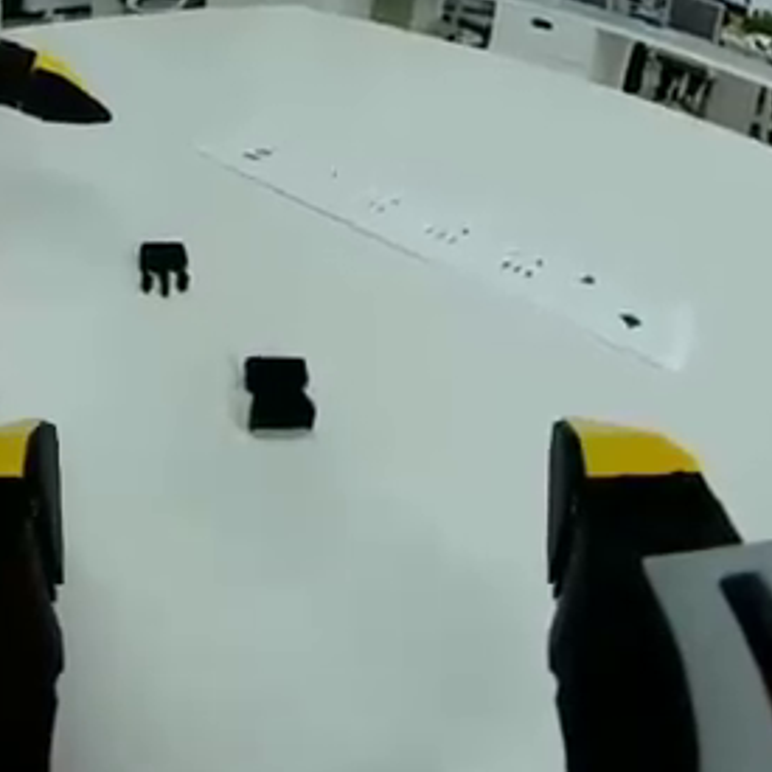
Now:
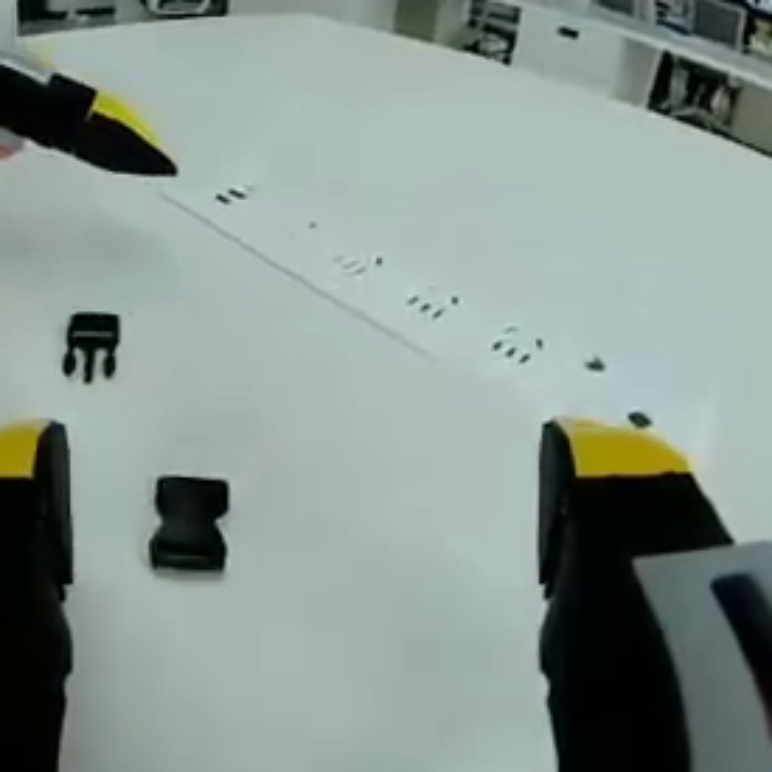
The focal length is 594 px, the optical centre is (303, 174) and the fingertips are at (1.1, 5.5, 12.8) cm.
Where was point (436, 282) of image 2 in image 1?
[448, 216]
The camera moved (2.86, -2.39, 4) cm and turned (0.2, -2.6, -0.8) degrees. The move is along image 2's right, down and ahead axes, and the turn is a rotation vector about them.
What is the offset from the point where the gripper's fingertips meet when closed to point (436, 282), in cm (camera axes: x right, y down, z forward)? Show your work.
Match in image 1: (448, 216)
Lens distortion: small
With the camera's turn undone = (448, 216) rotated by (-0.2, 2.6, 0.8) degrees = (476, 221)
Disparity in y = 221 - 282 = -61 px
Pixels from centre = 221 - 174 = 47 px
Depth = (focal length * move down - pixels from centre * move ahead) / disparity = (594 * (-2.39) - 47 * 4) / (-61) = (-1419.66 - 188) / (-61) = -1607.66 / (-61) = 26.4 cm
Right of the camera: about 6.1 cm
Down from the camera: about 4.9 cm
Offset = (right, down, depth) - fingertips = (6.1, 4.9, 26.4) - (1.1, 5.5, 12.8) = (5.0, -0.6, 13.6) cm
Between the fingers? no
